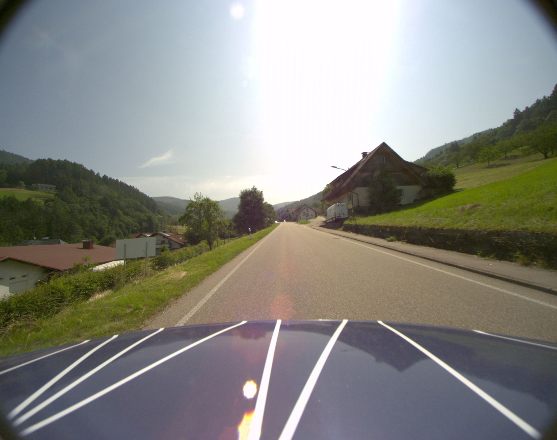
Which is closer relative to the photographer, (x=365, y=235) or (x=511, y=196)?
(x=511, y=196)

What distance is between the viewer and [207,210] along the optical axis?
2560 cm

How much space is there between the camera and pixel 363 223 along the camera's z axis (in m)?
17.4

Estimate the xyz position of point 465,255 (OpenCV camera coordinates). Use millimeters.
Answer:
(6724, 1212, 7080)

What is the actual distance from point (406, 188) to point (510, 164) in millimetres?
59097

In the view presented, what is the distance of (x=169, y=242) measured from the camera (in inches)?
2090

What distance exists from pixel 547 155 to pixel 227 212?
8987 centimetres

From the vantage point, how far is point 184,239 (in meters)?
55.7

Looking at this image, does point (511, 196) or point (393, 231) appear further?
point (393, 231)

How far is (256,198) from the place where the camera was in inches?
1747

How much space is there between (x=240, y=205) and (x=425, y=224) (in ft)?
130

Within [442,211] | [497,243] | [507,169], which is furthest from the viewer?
[507,169]

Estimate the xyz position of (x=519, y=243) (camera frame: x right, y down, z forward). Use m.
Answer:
(6.74, 0.59, 5.49)

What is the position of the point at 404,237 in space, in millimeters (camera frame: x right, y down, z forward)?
(6846, 837, 10686)

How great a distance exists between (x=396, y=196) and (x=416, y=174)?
273 inches

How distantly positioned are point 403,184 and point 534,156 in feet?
219

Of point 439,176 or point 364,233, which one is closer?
point 364,233

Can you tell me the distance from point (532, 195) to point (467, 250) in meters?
3.12

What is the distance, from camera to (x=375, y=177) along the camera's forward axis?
1142 inches

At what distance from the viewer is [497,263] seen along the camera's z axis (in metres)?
5.95

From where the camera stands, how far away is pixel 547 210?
224 inches

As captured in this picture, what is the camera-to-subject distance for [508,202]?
7.34m

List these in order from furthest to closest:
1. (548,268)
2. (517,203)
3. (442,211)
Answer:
(442,211)
(517,203)
(548,268)
